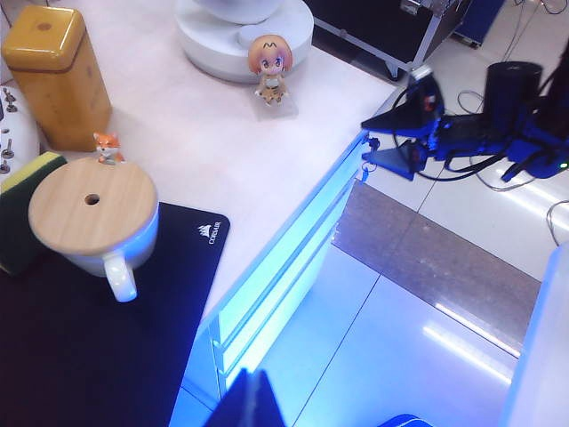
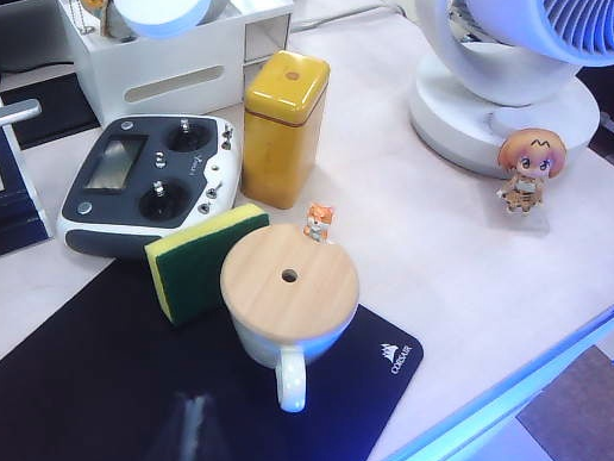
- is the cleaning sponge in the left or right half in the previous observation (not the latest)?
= left
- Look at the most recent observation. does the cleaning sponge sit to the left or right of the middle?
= left
